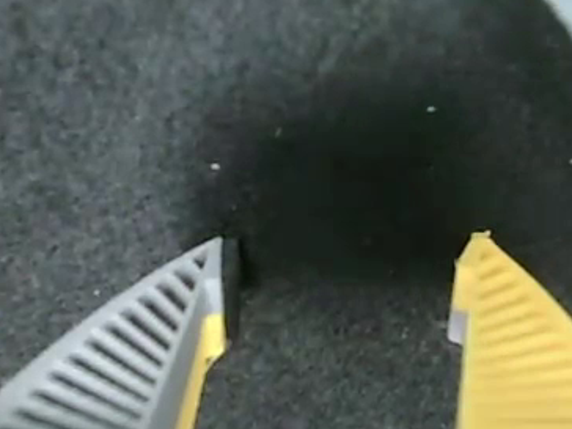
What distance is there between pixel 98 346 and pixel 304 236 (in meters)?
0.035

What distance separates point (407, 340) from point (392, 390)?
12 millimetres

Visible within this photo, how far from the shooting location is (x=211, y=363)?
126 mm

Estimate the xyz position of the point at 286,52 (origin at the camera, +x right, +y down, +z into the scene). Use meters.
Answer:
(0.000, -0.022, 0.094)

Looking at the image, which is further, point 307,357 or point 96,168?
point 307,357

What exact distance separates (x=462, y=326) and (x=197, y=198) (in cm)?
4.4

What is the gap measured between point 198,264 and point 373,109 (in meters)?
0.035

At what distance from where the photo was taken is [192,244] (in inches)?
4.37

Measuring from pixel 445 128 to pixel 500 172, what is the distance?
0.039 feet

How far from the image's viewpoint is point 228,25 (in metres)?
0.092

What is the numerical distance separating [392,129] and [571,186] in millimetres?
30

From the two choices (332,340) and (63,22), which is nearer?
(63,22)

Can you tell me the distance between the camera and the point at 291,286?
117mm

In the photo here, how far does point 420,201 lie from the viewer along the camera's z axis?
109 mm

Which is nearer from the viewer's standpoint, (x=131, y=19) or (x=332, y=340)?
(x=131, y=19)

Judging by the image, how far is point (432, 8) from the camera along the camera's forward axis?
3.62 inches

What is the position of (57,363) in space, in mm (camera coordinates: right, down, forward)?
(-29, 19, 91)

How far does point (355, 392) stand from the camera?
0.131 metres

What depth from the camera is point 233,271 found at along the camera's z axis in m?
0.109

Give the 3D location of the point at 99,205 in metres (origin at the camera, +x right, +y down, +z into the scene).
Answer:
(-0.028, -0.001, 0.106)

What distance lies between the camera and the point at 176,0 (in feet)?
0.293
